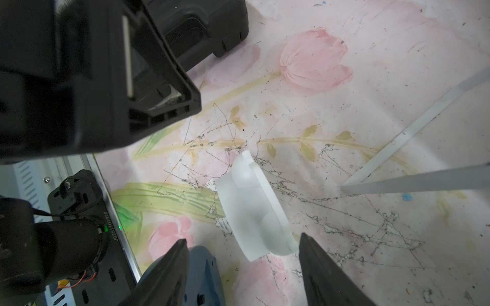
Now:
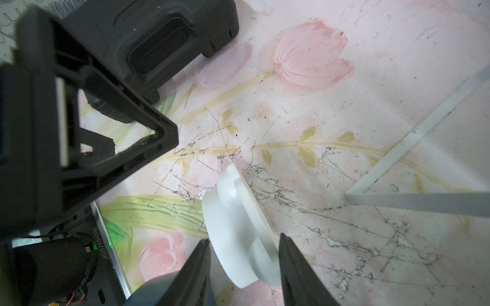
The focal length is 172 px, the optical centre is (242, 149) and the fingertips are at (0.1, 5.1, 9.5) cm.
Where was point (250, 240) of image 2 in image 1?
[262, 214]
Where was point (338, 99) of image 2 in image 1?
[337, 101]
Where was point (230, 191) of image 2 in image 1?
[244, 173]
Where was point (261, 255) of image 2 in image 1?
[273, 226]
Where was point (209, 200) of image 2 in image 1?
[222, 183]
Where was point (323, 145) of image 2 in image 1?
[323, 142]
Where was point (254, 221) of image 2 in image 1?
[269, 197]
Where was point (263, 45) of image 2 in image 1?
[270, 48]
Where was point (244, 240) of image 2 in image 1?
[256, 216]
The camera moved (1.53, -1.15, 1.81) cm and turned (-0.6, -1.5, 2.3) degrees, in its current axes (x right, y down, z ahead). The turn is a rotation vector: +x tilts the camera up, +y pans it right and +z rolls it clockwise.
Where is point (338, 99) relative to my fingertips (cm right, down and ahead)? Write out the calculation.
Match in image 1: (337, 101)
Lens distortion: small
With the camera's turn undone = (337, 101) rotated by (0.6, 1.5, -2.3) degrees = (341, 94)
Disparity in y = 94 - 99 = -5 px, too small to triangulate
Depth: about 22.4 cm
Right of the camera: about 12.5 cm
Down from the camera: about -6.1 cm
From the fingertips = (right, down, depth) - fingertips = (12.5, -6.1, 22.4) - (0.1, 5.1, 9.5) = (12.4, -11.2, 12.9) cm
Between the fingers? no
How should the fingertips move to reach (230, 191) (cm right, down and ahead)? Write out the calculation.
Match in image 1: (244, 173)
Lens distortion: small
With the camera's turn undone = (244, 173) rotated by (0.6, 1.5, -2.3) degrees = (249, 171)
Disparity in y = 171 - 191 = -20 px
Pixels from centre = 171 - 149 = 22 px
Depth = (focal length * move down - pixels from centre * move ahead) / disparity = (172 * (-1.15) - 22 * 1.81) / (-20) = (-197.8 - 39.82) / (-20) = -237.62 / (-20) = 11.9 cm
Right of the camera: about -0.9 cm
Down from the camera: about 2.7 cm
From the fingertips = (right, down, depth) - fingertips = (-0.9, 2.7, 11.9) - (0.1, 5.1, 9.5) = (-1.0, -2.4, 2.4) cm
Between the fingers? no
